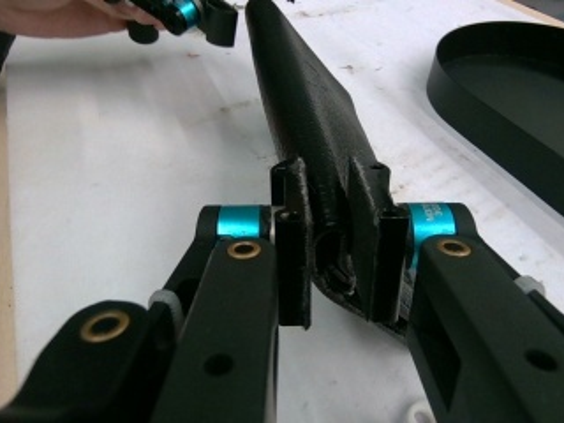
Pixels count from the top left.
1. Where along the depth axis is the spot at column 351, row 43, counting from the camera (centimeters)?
35.7
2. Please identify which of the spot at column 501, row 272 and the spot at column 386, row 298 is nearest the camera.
spot at column 501, row 272
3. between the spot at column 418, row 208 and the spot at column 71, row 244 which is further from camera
spot at column 71, row 244
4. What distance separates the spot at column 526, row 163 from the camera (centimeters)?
22.0
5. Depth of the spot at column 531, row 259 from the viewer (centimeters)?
19.0
